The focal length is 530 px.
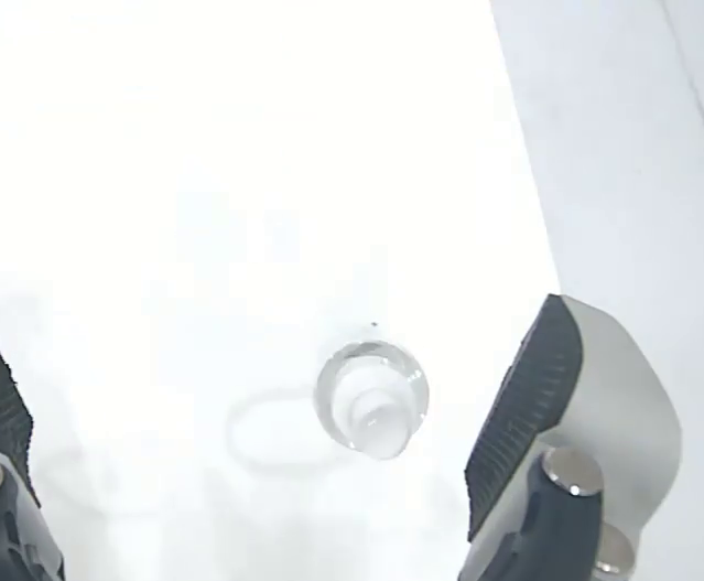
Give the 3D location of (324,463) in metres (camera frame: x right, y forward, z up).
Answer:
(-0.016, 0.275, -0.092)

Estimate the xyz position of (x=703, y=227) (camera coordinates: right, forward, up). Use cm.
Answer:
(53.0, 85.9, 8.9)

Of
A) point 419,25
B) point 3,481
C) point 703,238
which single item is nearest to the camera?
point 3,481

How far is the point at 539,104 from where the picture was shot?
0.861 m

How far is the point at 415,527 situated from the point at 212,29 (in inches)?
10.86

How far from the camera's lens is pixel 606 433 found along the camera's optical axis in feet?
0.277

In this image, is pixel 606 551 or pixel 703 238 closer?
pixel 606 551

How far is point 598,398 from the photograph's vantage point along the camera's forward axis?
0.086m

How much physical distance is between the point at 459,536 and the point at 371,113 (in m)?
0.217

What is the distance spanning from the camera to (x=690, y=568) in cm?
86.6

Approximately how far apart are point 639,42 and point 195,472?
0.924m

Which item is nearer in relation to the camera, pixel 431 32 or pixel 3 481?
pixel 3 481

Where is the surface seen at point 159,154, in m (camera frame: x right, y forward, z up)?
(-0.102, 0.266, 0.067)

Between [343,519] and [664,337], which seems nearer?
[343,519]

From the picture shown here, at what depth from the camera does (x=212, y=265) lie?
0.269 meters

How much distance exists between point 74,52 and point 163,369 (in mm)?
177

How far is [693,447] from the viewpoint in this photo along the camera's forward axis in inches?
33.98

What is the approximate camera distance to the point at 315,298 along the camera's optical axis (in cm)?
27.1

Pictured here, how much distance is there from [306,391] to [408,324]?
6.2cm

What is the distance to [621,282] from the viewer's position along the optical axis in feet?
2.822

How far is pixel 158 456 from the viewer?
27.3 centimetres

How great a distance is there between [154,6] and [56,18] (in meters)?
0.055

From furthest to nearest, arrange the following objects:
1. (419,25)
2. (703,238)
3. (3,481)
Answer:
(703,238) → (419,25) → (3,481)
